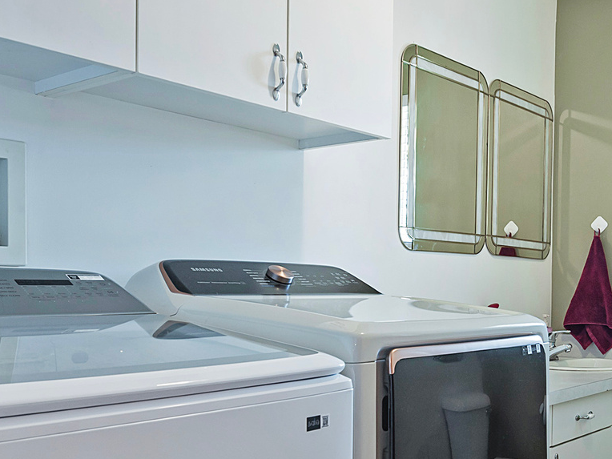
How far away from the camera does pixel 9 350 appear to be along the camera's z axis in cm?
117

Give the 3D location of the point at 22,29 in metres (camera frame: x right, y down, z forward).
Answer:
(-0.47, -0.34, 1.52)

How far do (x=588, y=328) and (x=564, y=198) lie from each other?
0.65 m

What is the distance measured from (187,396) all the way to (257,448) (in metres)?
0.13

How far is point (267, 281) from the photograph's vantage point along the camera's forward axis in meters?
2.08

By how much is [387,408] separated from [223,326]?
1.42ft

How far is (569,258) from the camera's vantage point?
3.51m

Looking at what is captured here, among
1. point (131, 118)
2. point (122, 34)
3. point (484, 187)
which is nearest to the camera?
point (122, 34)

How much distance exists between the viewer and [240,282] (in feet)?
6.62

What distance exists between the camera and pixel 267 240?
2350 millimetres

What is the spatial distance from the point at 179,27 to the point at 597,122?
91.7 inches

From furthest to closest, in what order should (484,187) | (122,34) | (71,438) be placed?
(484,187)
(122,34)
(71,438)

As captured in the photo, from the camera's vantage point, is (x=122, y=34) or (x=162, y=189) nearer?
(x=122, y=34)

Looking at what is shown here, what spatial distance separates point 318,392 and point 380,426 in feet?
0.76

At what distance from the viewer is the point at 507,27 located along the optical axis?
3.36 m

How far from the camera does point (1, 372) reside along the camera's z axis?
3.30ft

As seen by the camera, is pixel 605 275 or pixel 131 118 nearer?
pixel 131 118

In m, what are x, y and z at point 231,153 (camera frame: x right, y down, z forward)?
(-0.19, -0.20, 2.26)

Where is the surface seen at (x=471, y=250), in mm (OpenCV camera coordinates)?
(672, 85, 3082)

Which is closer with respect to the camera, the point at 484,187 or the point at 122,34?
the point at 122,34

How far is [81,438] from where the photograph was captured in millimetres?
945

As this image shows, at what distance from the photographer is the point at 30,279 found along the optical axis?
1700 millimetres

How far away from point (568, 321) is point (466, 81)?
114 cm
